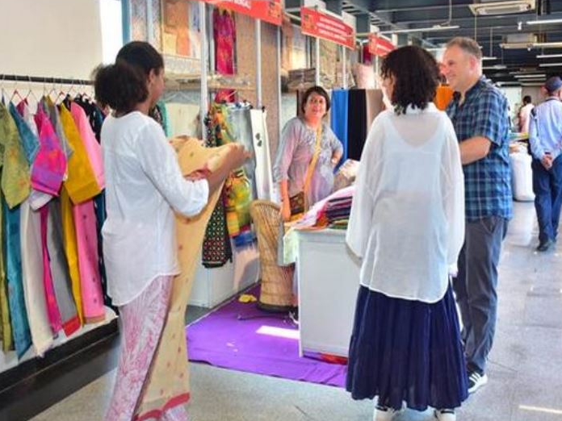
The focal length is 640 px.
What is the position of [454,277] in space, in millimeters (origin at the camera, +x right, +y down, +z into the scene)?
(796, 310, 2930)

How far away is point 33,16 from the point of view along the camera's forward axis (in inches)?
131

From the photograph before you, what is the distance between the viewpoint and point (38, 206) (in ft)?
9.28

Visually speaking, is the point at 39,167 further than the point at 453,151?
Yes

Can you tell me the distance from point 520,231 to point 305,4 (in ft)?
12.3

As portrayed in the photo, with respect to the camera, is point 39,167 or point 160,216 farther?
point 39,167

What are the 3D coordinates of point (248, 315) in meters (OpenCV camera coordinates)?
(-0.21, 0.69, 4.21)

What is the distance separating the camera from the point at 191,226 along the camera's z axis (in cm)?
234

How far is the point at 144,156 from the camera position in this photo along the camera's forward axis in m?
2.05

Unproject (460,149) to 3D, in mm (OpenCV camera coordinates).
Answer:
(744, -252, 2643)

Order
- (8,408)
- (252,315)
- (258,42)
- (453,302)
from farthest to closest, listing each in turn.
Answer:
(258,42), (252,315), (8,408), (453,302)

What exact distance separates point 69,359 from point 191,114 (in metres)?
1.74

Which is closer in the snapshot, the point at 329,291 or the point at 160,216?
the point at 160,216

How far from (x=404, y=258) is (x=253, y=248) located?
272cm

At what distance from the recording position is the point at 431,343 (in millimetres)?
2439

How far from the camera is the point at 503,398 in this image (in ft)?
9.48

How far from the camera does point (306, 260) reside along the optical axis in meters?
3.28

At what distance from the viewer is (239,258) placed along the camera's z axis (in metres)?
4.80

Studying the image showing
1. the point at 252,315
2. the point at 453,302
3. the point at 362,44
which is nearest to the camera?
the point at 453,302

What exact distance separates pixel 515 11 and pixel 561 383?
6.64m

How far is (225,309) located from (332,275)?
1.37 meters

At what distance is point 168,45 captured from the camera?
14.4ft

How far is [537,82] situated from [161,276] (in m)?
34.3
